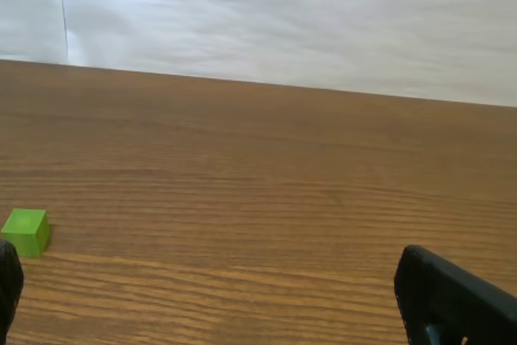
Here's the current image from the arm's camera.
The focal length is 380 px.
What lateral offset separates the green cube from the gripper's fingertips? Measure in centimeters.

Roughly 14.4 cm to the left.

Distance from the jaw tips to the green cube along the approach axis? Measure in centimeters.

15.4 cm.

